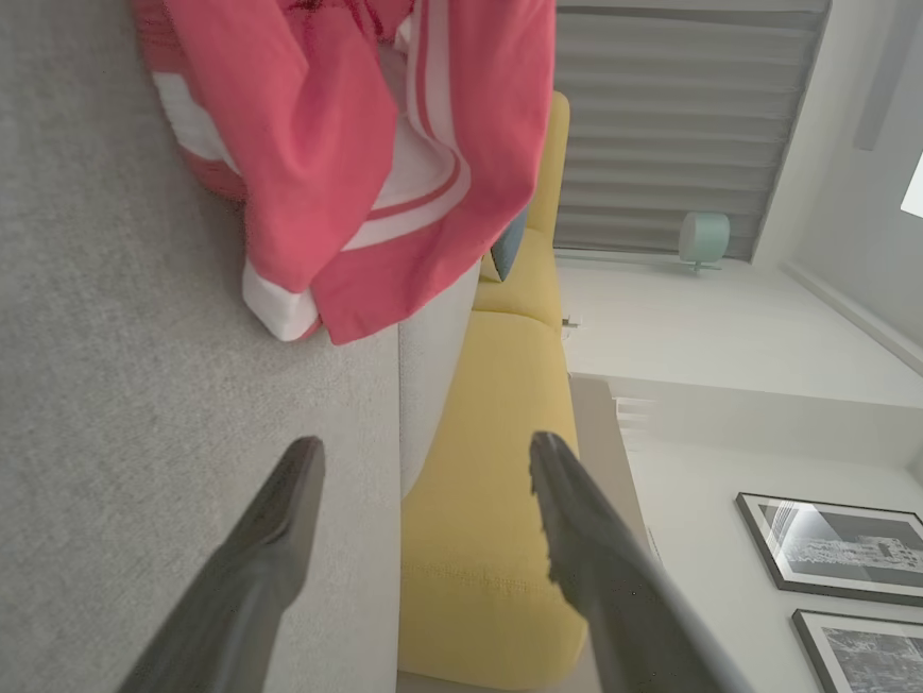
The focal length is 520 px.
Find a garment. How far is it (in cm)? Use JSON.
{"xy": [356, 107], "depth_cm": 13.9}
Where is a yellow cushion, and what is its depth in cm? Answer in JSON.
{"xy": [493, 630], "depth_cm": 84.4}
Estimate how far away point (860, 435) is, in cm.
200.4
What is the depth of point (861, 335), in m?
2.526
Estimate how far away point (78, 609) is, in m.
0.129
